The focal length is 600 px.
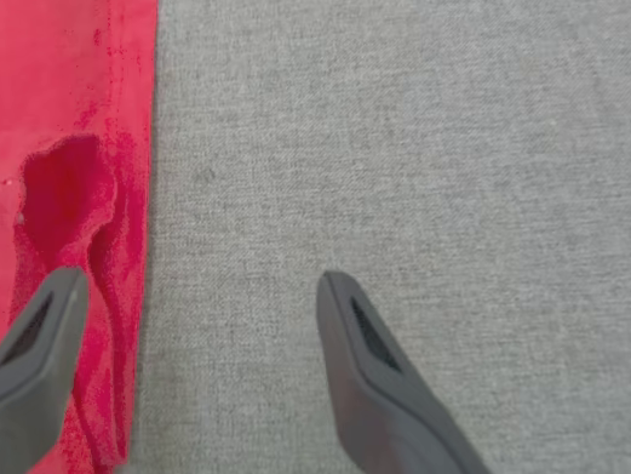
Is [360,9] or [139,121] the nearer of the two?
[139,121]

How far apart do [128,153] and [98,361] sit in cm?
6.1

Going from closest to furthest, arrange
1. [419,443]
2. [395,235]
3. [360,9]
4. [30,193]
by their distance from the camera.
[419,443]
[30,193]
[395,235]
[360,9]

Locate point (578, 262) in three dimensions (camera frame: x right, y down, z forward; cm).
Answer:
(6.4, 0.6, 16.2)

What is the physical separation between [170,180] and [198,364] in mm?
54

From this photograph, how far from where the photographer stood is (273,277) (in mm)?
159

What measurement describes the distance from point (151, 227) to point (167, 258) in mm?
11

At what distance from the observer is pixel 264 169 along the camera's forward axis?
0.172 metres

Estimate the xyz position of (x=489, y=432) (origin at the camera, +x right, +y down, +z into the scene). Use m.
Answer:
(0.038, 0.044, 0.145)

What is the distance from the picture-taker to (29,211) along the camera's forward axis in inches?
5.41

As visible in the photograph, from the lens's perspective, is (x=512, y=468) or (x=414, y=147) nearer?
(x=512, y=468)

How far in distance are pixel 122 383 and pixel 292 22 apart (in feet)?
0.419

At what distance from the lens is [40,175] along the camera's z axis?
5.54 inches

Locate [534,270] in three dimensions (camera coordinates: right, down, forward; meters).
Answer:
(0.054, 0.008, 0.161)

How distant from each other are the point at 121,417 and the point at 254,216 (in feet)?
0.207

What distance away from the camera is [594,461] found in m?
0.142

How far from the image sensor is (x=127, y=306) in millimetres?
149

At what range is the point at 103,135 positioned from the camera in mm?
164

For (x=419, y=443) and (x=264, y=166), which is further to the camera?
(x=264, y=166)

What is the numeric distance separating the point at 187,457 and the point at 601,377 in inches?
3.81

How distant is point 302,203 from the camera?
168mm

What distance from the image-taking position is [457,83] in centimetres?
18.6

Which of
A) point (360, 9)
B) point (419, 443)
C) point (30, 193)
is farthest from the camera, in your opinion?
point (360, 9)
